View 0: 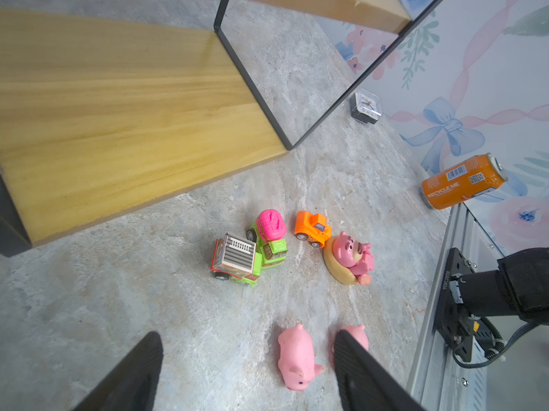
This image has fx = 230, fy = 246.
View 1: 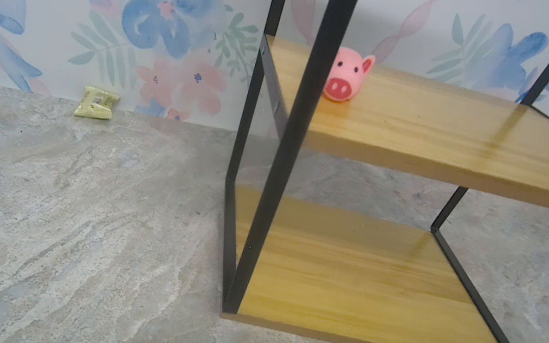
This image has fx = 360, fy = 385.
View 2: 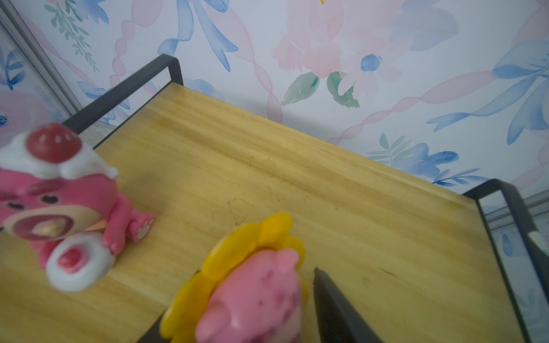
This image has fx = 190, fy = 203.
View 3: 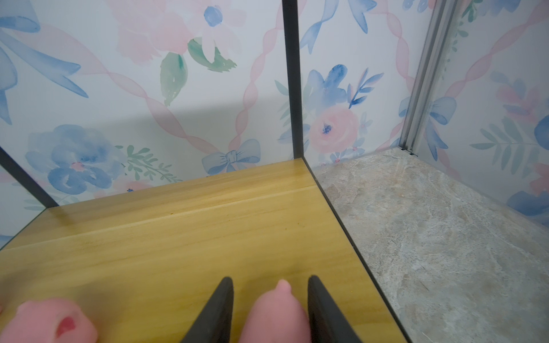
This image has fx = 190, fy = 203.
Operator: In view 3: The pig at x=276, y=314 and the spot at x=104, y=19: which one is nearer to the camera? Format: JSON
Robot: {"answer": "pig at x=276, y=314"}
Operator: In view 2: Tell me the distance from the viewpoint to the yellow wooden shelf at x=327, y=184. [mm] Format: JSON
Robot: {"answer_mm": 149}
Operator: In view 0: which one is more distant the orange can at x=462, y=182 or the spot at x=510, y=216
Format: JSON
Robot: {"answer": "spot at x=510, y=216"}
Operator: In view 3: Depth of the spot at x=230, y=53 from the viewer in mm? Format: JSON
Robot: {"answer_mm": 367}
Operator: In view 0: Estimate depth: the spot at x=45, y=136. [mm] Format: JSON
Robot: {"answer_mm": 160}
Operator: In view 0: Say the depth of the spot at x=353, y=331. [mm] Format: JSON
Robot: {"answer_mm": 250}
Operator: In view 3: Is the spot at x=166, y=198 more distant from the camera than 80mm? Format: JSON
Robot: {"answer": true}
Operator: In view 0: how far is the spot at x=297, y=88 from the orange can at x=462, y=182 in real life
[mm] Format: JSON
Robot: {"answer_mm": 347}
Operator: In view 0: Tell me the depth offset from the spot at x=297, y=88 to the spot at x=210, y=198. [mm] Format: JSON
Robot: {"answer_mm": -183}
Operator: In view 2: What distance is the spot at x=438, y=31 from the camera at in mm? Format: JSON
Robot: {"answer_mm": 278}
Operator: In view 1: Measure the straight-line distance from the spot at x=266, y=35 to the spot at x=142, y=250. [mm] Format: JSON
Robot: {"answer_mm": 235}
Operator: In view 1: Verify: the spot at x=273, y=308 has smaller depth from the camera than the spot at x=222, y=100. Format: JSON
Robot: {"answer": true}
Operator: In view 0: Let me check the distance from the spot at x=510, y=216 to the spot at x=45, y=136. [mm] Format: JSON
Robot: {"answer_mm": 864}
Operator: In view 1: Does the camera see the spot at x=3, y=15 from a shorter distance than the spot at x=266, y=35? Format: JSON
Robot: {"answer": false}
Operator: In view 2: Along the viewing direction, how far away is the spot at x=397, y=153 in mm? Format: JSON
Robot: {"answer_mm": 443}
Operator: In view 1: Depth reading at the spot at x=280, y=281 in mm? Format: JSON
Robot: {"answer_mm": 359}
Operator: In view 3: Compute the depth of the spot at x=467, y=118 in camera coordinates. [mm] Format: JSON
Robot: {"answer_mm": 432}
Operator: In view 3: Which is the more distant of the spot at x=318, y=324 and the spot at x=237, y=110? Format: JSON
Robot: {"answer": "spot at x=237, y=110"}
